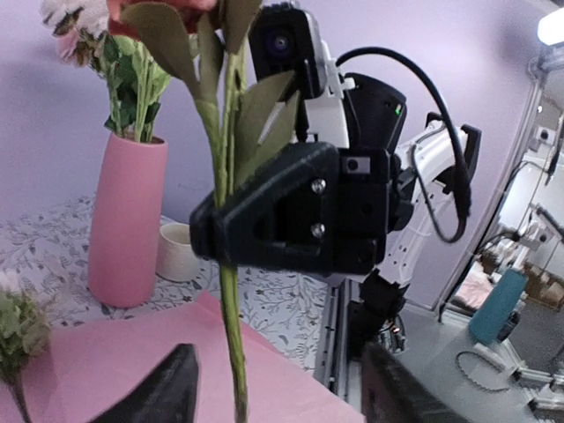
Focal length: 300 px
Prompt: what is distance between the spot at column 37, row 248 and the spot at column 356, row 322
In centimeters, please. Number only.
Response: 66.5

Prompt: Is the distance from the camera to the spot at column 119, row 390 greater than the distance to the spot at column 274, row 33? Write 1 for yes and 0 for no.
Response: 1

Prompt: Work out how far the spot at column 356, row 322 is from the camera's viewpoint. In centimeters, please. Number only.
Response: 56.7

Prompt: dist the spot at column 119, row 390 to the spot at column 274, row 33 (centimeters)? Number only.
Response: 40.8

